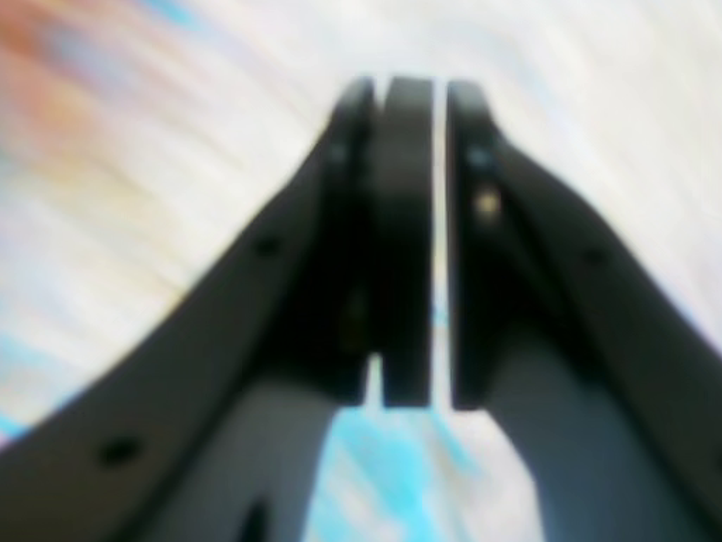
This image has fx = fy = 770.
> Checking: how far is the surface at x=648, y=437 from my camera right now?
6.0 centimeters
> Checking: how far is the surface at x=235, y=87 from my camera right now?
23.2 centimeters
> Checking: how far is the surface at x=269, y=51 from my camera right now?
23.3 centimeters
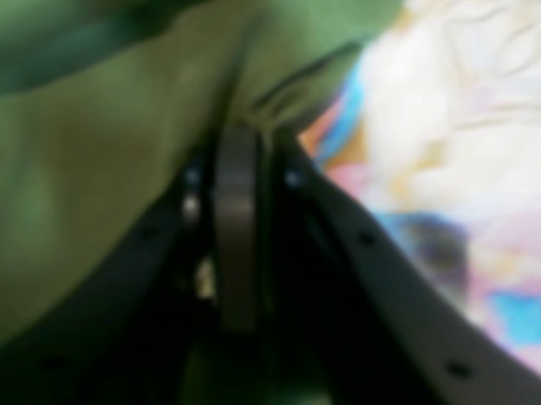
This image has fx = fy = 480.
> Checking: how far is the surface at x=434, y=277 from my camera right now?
11.7 centimeters
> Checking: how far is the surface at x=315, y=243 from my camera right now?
8.9 centimeters
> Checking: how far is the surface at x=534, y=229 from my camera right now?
11.4 centimeters
